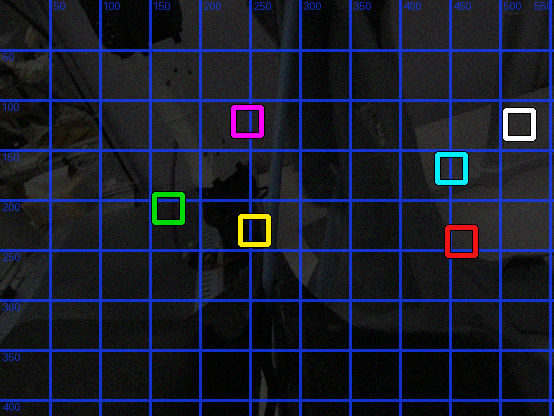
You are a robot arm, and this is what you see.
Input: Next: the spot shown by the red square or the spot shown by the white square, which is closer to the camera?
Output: The spot shown by the red square.
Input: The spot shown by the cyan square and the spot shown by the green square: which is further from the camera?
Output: The spot shown by the green square.
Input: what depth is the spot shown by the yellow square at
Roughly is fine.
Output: 58 cm.
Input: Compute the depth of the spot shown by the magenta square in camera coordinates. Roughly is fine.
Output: 80 cm.
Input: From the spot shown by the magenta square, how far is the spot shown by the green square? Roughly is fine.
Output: 27 cm.
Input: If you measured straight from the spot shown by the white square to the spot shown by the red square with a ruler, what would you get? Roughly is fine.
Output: 37 cm.
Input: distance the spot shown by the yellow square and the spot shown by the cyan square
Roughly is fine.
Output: 38 cm.
